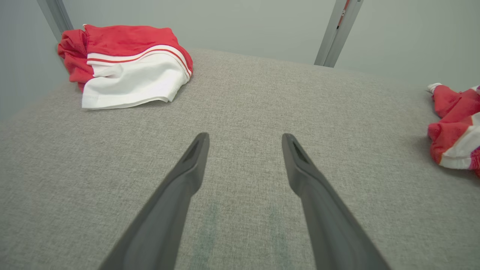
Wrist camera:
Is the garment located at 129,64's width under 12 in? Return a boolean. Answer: true
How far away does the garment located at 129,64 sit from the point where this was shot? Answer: 218 mm
